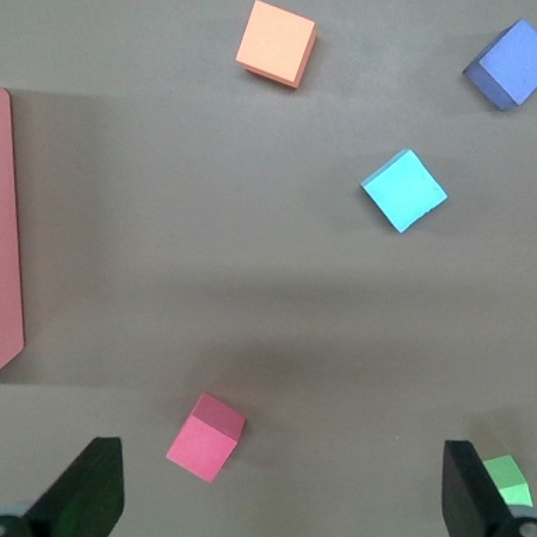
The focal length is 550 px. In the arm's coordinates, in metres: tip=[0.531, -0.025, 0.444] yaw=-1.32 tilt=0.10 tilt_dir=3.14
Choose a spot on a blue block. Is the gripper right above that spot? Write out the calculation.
Blue block: at (404, 191)
Spot straight below the gripper: (321, 226)
Error right in the image ≈ 0.085 m
Error up in the image ≈ 0.042 m
Image right, in the arm's axes = (cos(yaw), sin(yaw)) = (cos(-1.32), sin(-1.32)) = (0.248, -0.969)
Image up, in the arm's axes = (-sin(yaw), cos(yaw)) = (0.969, 0.248)
Move = error right * image right + error up * image up = 0.085 * (0.248, -0.969) + 0.042 * (0.969, 0.248) = (0.062, -0.072) m
Target = tip + move = (0.531, -0.025) + (0.062, -0.072) = (0.593, -0.097) m
Length of the move = sqrt(0.062^2 + (-0.072)^2) = 0.095 m
Lined up (within 0.02 m)? 0.095 >= 0.02, so no
